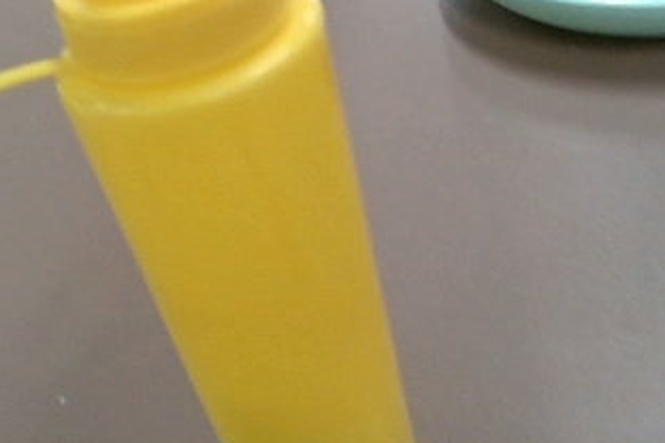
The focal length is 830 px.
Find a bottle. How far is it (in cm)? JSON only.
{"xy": [197, 77], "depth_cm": 12.2}
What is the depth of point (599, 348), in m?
0.227
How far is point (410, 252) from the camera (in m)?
0.275
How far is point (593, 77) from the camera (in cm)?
32.3
